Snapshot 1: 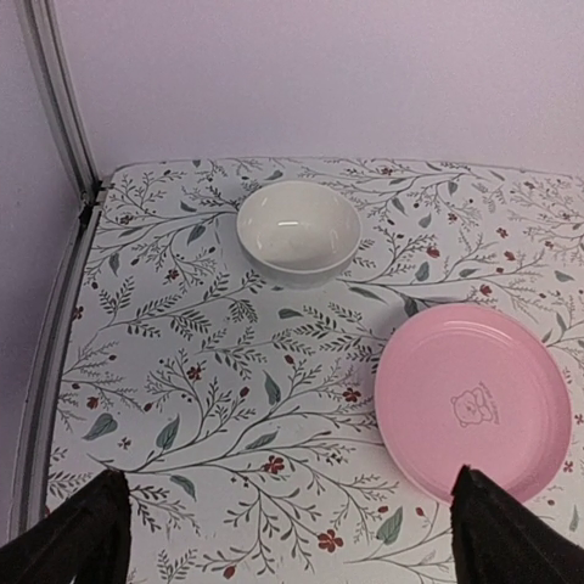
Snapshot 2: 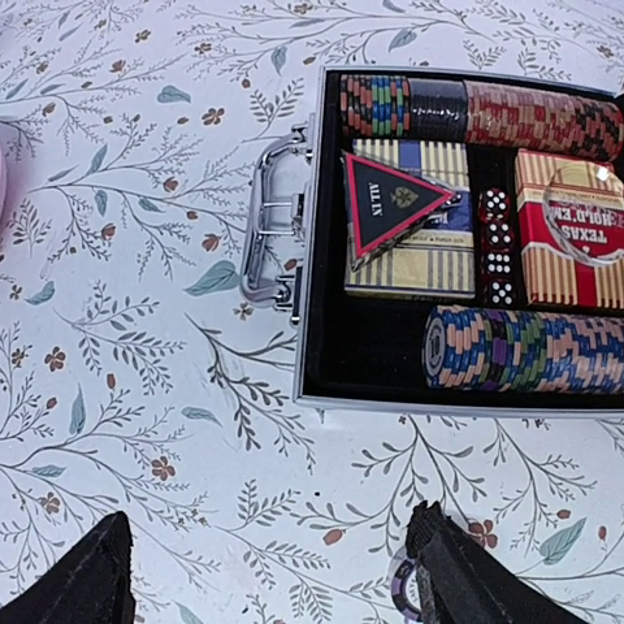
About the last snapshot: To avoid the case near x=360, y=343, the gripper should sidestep left.
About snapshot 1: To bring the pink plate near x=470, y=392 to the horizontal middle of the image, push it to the left.
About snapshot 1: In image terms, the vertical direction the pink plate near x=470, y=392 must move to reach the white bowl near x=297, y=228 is up.
